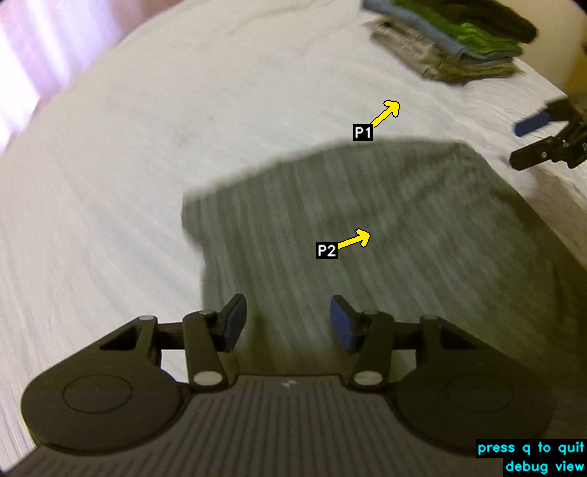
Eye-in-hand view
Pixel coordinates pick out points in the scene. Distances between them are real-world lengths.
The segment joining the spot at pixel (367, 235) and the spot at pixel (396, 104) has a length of 216 mm.
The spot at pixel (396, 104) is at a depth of 331 mm.
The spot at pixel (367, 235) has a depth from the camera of 238 mm.
